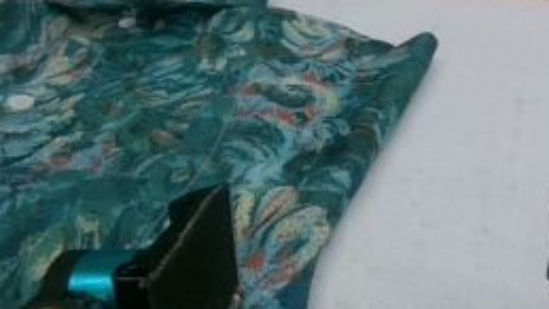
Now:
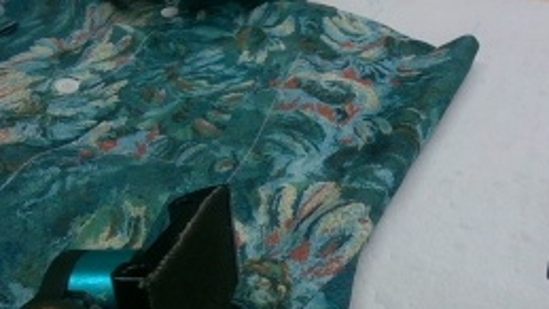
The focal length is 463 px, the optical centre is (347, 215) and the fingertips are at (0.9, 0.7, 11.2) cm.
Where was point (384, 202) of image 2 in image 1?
[343, 204]
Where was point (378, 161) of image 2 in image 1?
[335, 163]
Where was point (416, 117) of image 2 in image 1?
[374, 117]
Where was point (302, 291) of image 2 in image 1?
[255, 299]
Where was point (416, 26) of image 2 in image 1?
[376, 26]
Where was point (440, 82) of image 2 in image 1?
[397, 80]
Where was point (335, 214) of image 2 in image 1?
[291, 219]
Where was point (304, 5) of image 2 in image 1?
[263, 10]
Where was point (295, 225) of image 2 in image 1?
[251, 232]
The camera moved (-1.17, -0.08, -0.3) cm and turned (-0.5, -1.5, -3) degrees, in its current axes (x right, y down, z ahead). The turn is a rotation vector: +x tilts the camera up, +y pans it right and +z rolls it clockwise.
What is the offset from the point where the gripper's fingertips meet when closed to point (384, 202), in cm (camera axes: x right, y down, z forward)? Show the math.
Same point in image 1: (343, 204)
Lens distortion: small
With the camera's turn undone = (343, 204) rotated by (0.5, 1.5, 3) degrees = (356, 200)
Parallax in x = 356 - 384 = -28 px
Pixels from centre = 356 - 347 = 9 px
Depth = (focal length * move right - pixels from centre * move ahead) / parallax = (463 * (-1.17) - 9 * (-0.3)) / (-28) = (-541.71 - (-2.7)) / (-28) = -539.01 / (-28) = 19.3 cm
Right of the camera = (x - centre x) * depth / focal length = (384 - 347) * 19.3 / 463 = 1.5 cm
Down from the camera = (y - centre y) * depth / focal length = (202 - 215) * 19.3 / 463 = -0.5 cm
From the fingertips = (right, down, depth) - fingertips = (1.5, -0.5, 19.3) - (0.9, 0.7, 11.2) = (0.6, -1.2, 8.1) cm
Between the fingers? no
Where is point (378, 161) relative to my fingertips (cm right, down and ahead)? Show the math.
Same point in image 1: (335, 163)
Lens distortion: small
With the camera's turn undone = (335, 163) rotated by (0.5, 1.5, 3) degrees = (350, 159)
Parallax in x = 350 - 378 = -28 px
Pixels from centre = 350 - 347 = 3 px
Depth = (focal length * move right - pixels from centre * move ahead) / parallax = (463 * (-1.17) - 3 * (-0.3)) / (-28) = (-541.71 - (-0.9)) / (-28) = -540.81 / (-28) = 19.3 cm
Right of the camera = (x - centre x) * depth / focal length = (378 - 347) * 19.3 / 463 = 1.3 cm
Down from the camera = (y - centre y) * depth / focal length = (161 - 215) * 19.3 / 463 = -2.3 cm
From the fingertips = (right, down, depth) - fingertips = (1.3, -2.3, 19.3) - (0.9, 0.7, 11.2) = (0.4, -3.0, 8.1) cm
Between the fingers? no
